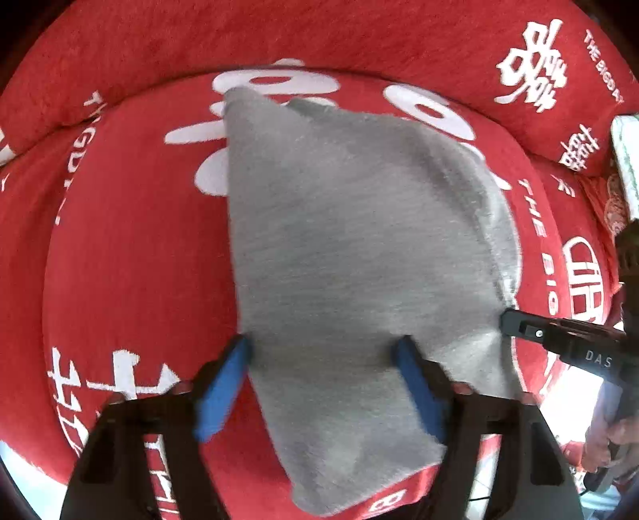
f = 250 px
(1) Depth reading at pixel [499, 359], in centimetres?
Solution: 15.5
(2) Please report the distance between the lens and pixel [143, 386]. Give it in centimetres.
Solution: 12.7
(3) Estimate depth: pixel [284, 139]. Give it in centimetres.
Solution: 13.7
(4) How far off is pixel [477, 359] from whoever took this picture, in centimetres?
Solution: 14.4
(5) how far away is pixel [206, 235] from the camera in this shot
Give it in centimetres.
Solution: 15.8
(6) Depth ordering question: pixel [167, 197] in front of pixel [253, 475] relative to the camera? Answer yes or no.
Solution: No
